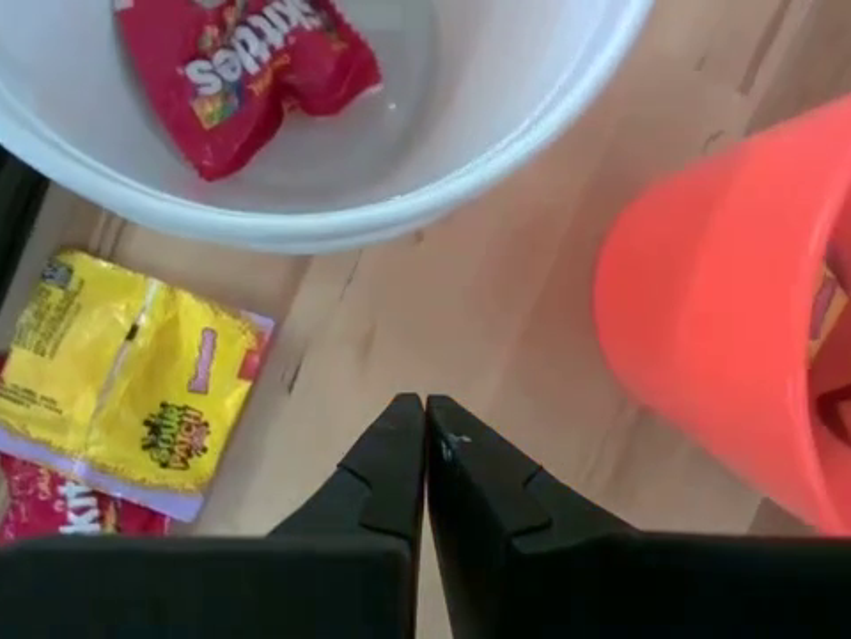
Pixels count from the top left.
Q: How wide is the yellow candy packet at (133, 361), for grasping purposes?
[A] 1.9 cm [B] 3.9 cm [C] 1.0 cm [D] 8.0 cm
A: [D] 8.0 cm
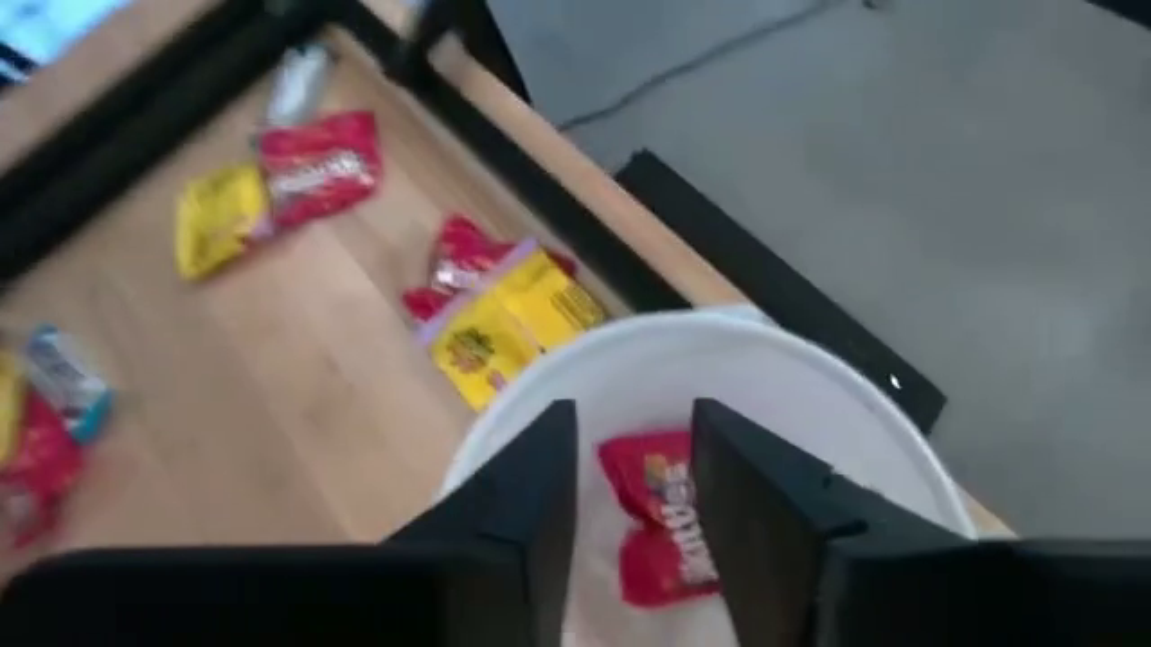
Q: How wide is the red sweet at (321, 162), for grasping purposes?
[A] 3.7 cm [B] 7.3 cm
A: [B] 7.3 cm
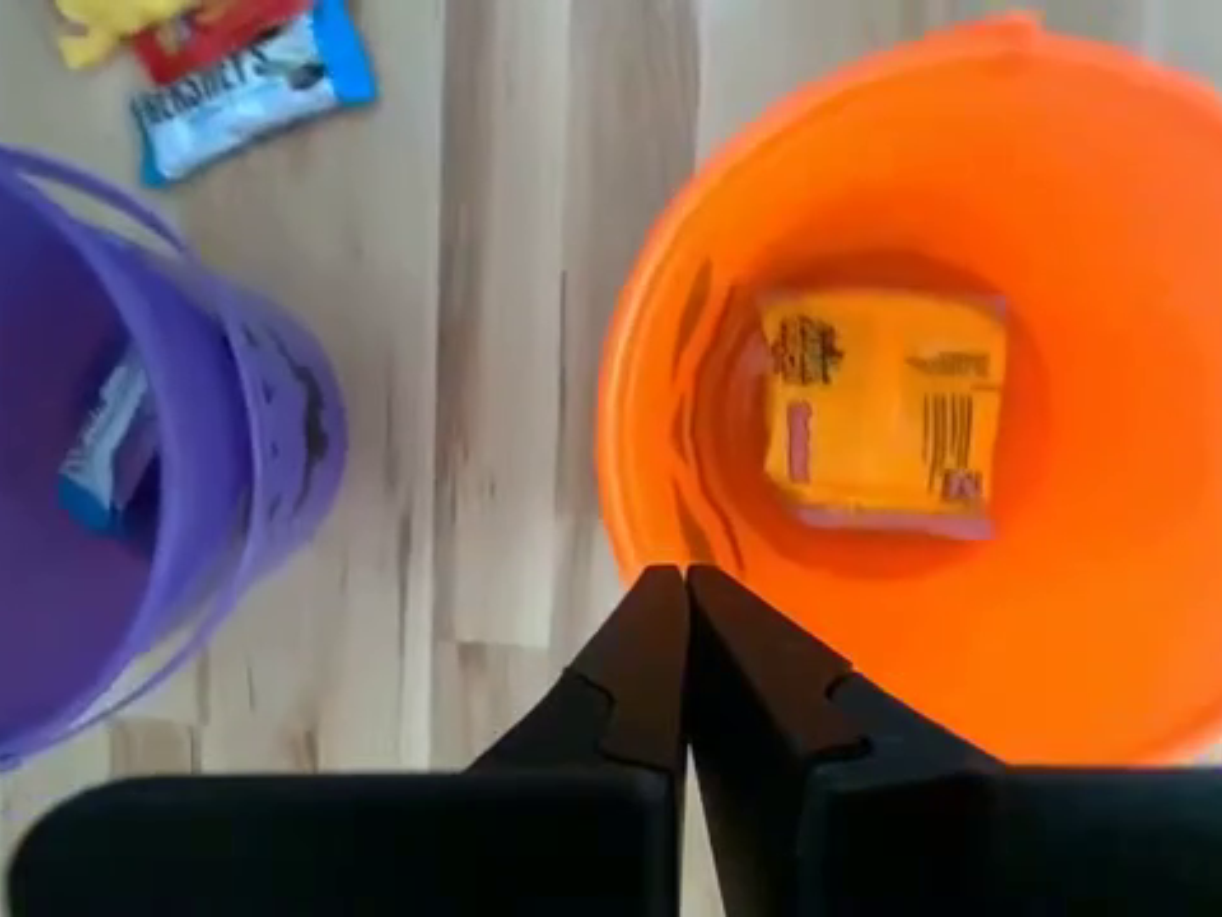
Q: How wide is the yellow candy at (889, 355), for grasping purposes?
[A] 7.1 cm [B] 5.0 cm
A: [A] 7.1 cm
